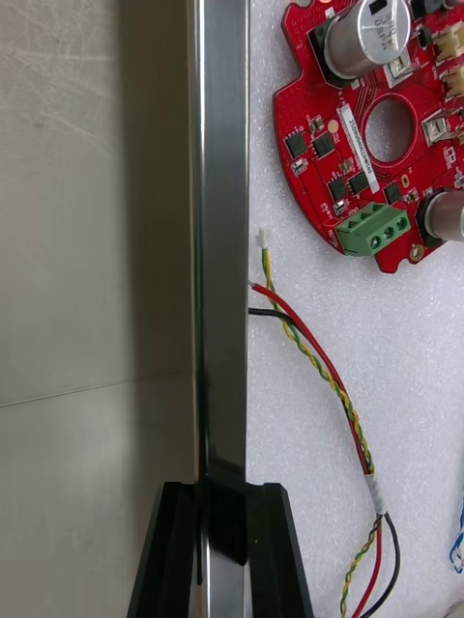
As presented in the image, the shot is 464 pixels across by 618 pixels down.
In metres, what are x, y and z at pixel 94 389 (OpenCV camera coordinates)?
(-0.040, 0.025, 0.117)

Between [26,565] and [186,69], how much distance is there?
0.158m

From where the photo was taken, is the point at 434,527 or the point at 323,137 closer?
the point at 323,137

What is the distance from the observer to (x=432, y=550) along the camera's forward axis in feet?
0.738

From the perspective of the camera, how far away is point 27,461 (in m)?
0.112

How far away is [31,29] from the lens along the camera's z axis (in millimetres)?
92

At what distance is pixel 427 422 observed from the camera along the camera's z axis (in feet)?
0.641

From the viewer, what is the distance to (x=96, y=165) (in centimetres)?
10.4

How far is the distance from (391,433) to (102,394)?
141 millimetres

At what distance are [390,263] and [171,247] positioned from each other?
0.088 meters

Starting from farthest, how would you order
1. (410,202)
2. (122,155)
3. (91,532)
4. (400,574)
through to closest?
1. (400,574)
2. (410,202)
3. (91,532)
4. (122,155)

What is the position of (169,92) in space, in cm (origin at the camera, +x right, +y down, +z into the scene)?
(-1.5, -6.2, 10.8)

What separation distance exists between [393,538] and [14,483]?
0.193 m

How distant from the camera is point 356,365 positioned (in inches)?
6.49

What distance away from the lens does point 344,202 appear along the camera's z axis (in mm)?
138

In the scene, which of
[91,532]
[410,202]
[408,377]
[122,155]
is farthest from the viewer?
[408,377]

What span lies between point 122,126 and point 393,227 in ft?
0.313

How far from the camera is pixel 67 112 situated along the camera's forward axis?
0.098 m

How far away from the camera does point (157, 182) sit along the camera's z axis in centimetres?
11.2

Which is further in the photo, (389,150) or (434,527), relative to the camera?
(434,527)

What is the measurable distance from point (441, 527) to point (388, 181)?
207 mm

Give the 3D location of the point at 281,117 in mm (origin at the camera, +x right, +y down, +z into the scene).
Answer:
(19, -62, 123)

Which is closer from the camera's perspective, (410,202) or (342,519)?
(410,202)
